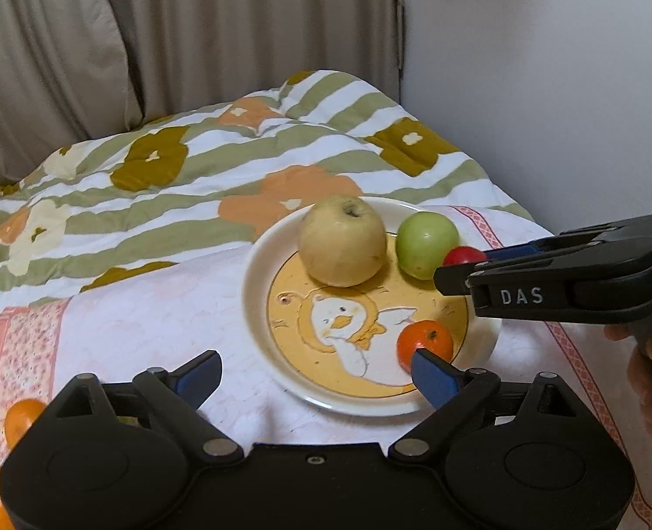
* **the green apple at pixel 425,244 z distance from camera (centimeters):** 24.0
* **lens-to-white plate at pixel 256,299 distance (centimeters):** 24.2
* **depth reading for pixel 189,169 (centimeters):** 70.7
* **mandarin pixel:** 425,336
